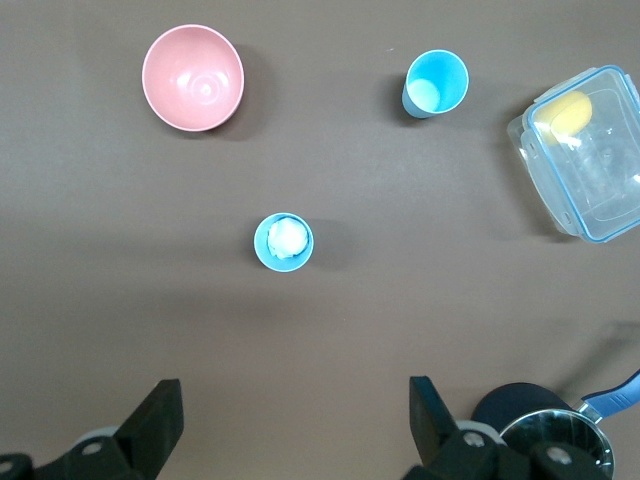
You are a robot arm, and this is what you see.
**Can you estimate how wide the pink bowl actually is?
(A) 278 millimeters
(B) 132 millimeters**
B

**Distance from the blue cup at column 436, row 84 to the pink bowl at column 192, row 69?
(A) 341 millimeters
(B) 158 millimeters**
A

